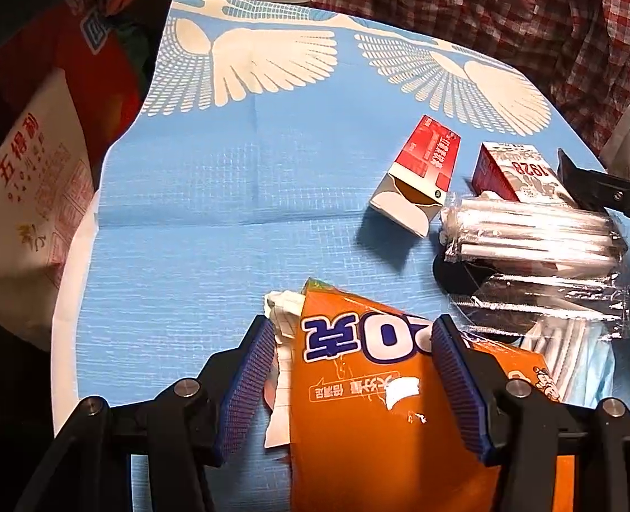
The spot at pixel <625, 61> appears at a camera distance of 0.334 m.
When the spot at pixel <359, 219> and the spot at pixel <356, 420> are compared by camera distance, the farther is the spot at pixel <359, 219>.
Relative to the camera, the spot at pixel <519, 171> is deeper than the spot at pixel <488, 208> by 0.028 m.
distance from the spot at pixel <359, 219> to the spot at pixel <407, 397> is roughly 0.115 m
